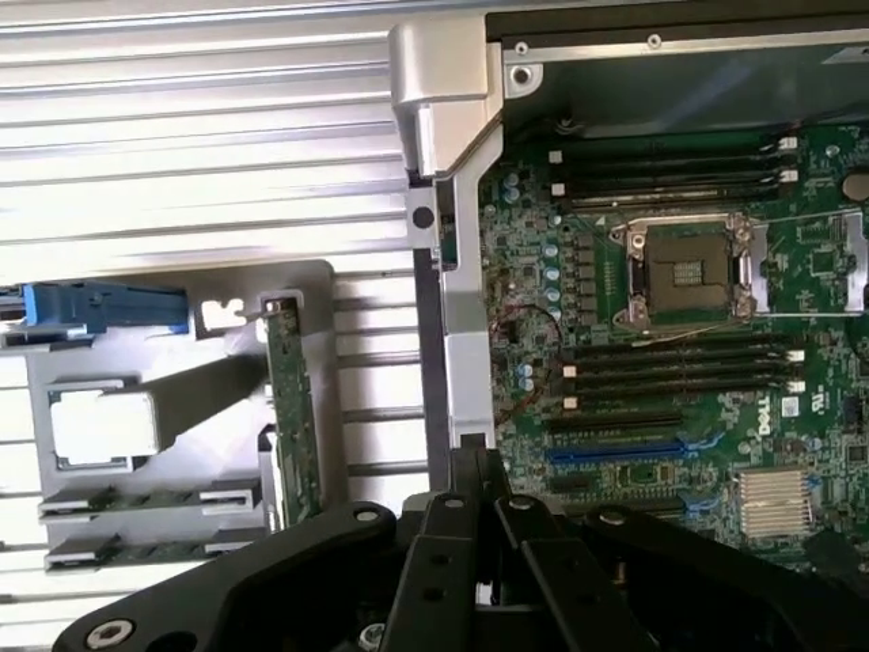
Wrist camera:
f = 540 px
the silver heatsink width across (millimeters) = 46
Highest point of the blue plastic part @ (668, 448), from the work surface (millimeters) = 25
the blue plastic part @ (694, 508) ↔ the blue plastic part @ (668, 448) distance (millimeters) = 41
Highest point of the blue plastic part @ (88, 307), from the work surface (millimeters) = 169
